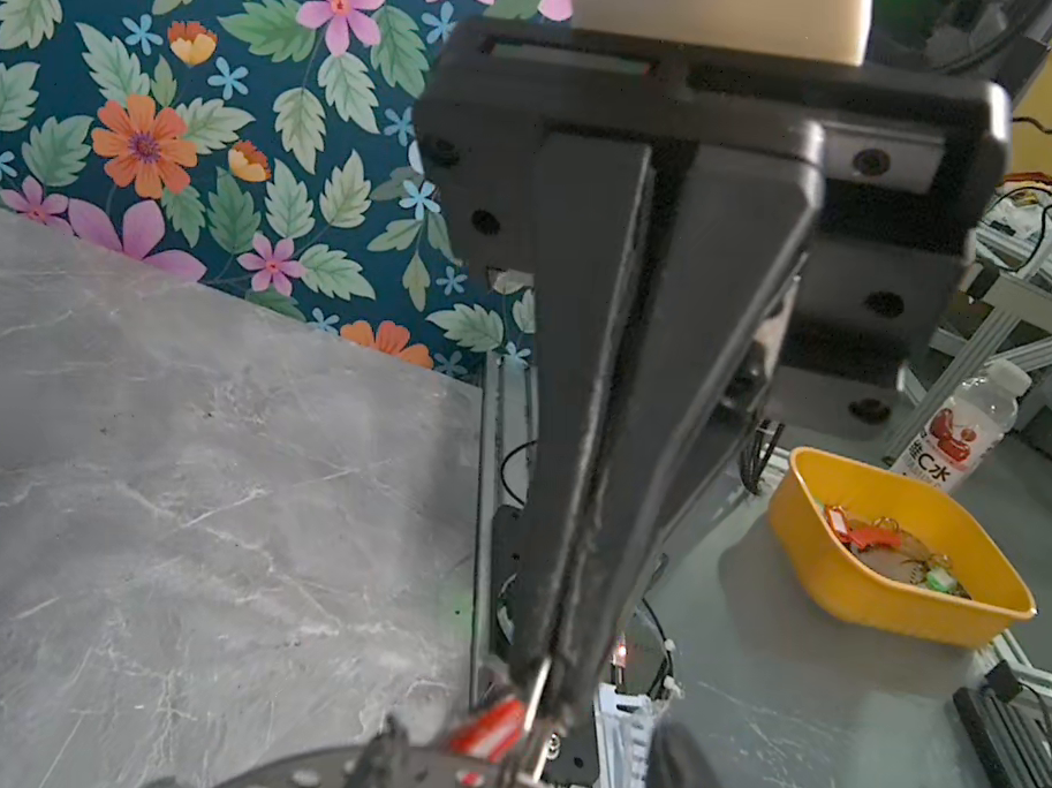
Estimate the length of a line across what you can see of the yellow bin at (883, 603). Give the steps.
Physical span: about 26.2 cm
Edge pixels: (769, 515), (1031, 595)
Apparent span = sqrt((1031 - 769)^2 + (595 - 515)^2) = 274 px
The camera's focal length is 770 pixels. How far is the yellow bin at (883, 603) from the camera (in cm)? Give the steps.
Distance from the camera = focal length * physical span / apparent span = 770 * 26.2 / 274 = 73.6 cm
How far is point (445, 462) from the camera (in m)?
0.633
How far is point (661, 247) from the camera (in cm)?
12.6
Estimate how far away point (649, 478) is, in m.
0.114
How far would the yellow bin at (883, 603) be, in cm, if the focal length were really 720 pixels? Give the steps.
Distance from the camera = focal length * physical span / apparent span = 720 * 26.2 / 274 = 68.8 cm
